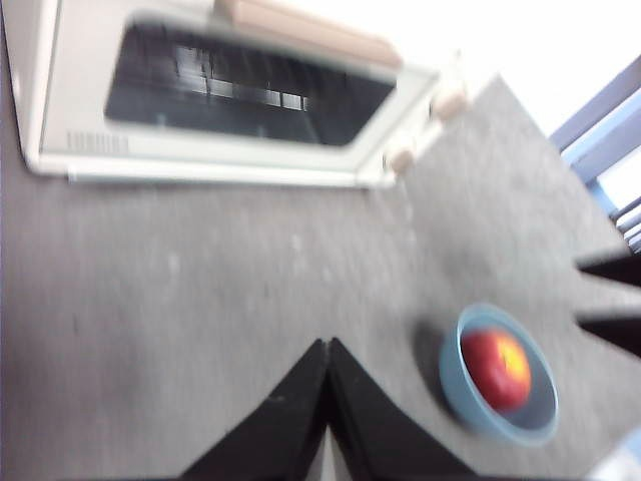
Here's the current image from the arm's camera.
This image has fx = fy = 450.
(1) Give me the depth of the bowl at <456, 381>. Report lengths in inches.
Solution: 15.9in.
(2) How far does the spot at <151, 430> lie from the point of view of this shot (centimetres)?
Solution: 29.3cm.
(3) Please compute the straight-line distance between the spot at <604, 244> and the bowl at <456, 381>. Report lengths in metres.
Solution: 0.641m.
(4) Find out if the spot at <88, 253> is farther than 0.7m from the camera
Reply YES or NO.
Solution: NO.
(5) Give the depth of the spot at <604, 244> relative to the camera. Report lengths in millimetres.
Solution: 877mm.
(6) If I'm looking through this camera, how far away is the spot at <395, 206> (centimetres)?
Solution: 57.7cm.
